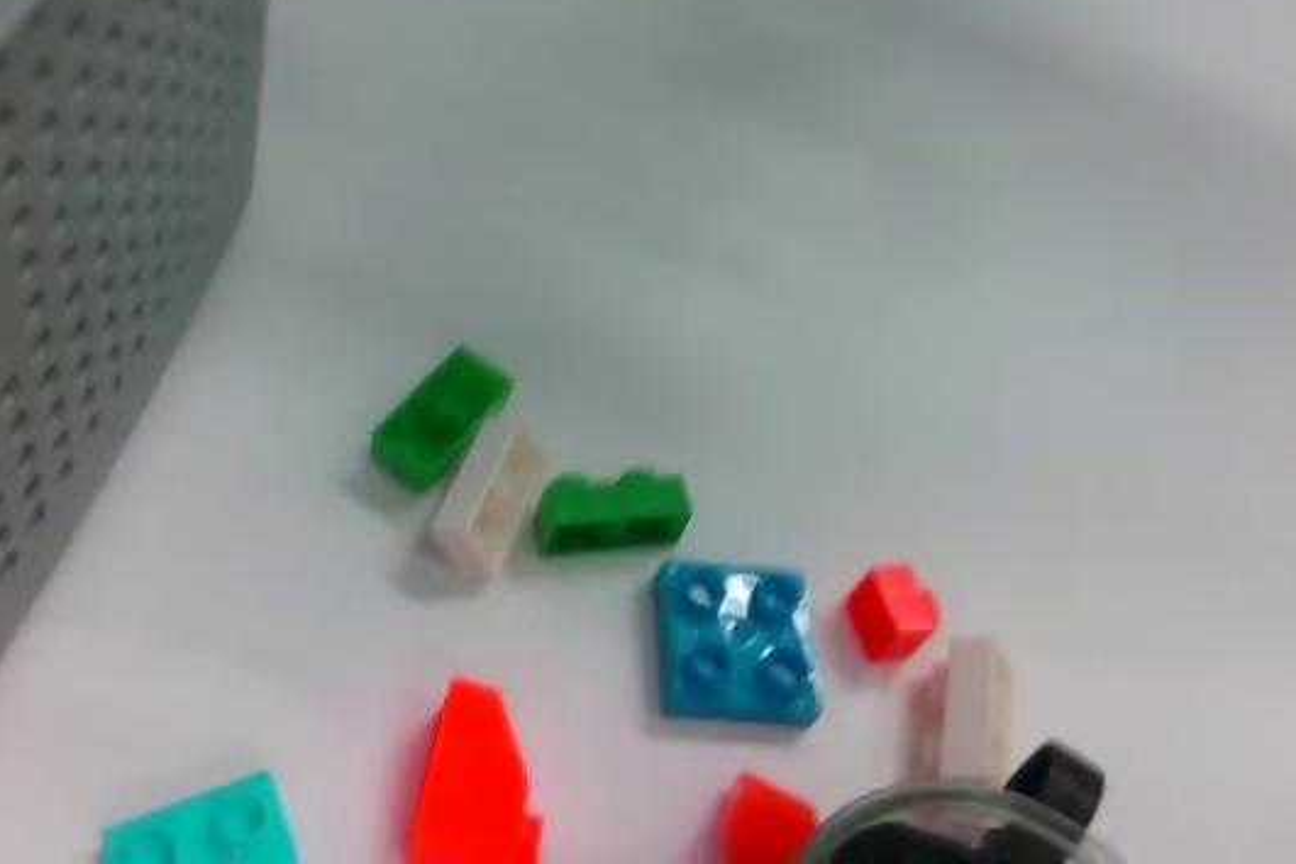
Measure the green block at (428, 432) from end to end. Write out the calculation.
Real size ≈ 3.4 cm
Edge pixels: (389, 472), (495, 367)
Apparent size = √((495 − 389)² + (472 − 367)²) = 149 px
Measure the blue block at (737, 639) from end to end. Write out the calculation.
Real size ≈ 3.2 cm
Edge pixels: (737, 567), (737, 718)
Apparent size = 718 − 567 = 151 px
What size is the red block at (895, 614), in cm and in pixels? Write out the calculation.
Real size ≈ 1.8 cm
Edge pixels: (872, 568), (912, 649)
Apparent size = √((912 − 872)² + (649 − 568)²) = 90 px
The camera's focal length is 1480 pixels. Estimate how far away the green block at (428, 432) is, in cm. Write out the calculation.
Distance from the camera = focal length × real size ÷ apparent size = 1480 × 3.4 ÷ 149 = 33.8 cm
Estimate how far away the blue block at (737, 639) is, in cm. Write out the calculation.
Distance from the camera = focal length × real size ÷ apparent size = 1480 × 3.2 ÷ 151 = 31.4 cm
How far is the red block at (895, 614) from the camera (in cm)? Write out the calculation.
Distance from the camera = focal length × real size ÷ apparent size = 1480 × 1.8 ÷ 90 = 29.6 cm
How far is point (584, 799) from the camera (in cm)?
29.2
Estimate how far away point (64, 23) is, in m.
0.211
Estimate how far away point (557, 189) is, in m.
0.392
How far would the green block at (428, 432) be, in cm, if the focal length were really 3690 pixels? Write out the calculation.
Distance from the camera = focal length × real size ÷ apparent size = 3690 × 3.4 ÷ 149 = 84.2 cm
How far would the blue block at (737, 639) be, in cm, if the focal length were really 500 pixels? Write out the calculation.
Distance from the camera = focal length × real size ÷ apparent size = 500 × 3.2 ÷ 151 = 10.6 cm
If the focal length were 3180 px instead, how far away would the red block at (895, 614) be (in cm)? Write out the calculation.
Distance from the camera = focal length × real size ÷ apparent size = 3180 × 1.8 ÷ 90 = 63.6 cm
